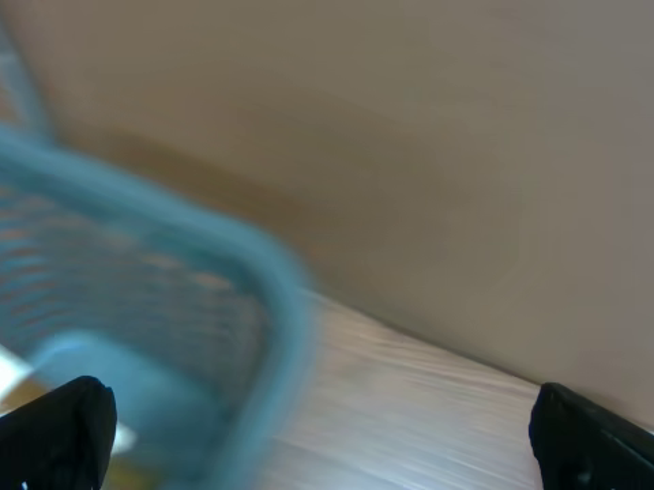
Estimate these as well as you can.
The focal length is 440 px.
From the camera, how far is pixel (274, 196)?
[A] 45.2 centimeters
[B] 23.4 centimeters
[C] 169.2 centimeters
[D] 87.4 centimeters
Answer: A
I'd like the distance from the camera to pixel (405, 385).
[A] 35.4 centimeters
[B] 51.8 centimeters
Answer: B
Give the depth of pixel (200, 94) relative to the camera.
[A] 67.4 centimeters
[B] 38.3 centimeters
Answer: B
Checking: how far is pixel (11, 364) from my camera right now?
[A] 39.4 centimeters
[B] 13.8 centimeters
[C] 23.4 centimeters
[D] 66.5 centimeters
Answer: A
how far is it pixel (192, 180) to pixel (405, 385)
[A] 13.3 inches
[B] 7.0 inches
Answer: A
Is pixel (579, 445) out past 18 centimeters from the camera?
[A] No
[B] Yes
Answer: A
